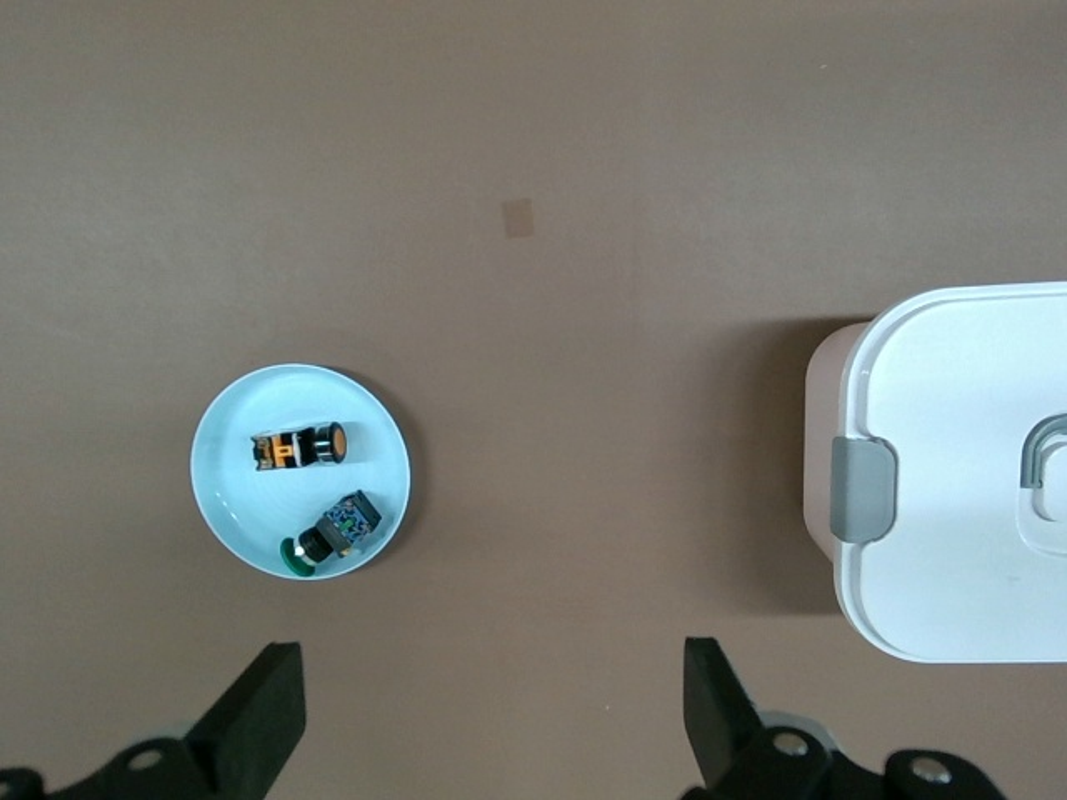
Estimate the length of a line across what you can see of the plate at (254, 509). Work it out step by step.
True size ≈ 18.5 cm
Edges: (190, 472), (409, 472)
Apparent size = 409 - 190 = 219 px
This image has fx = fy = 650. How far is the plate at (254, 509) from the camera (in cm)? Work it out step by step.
Distance = focal length · true size / apparent size = 650 · 18.5 / 219 = 54.9 cm
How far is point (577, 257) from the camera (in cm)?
52.4
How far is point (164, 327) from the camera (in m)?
0.541
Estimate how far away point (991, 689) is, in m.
0.570
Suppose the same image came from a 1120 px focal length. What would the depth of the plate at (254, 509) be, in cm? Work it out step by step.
Distance = focal length · true size / apparent size = 1120 · 18.5 / 219 = 94.6 cm
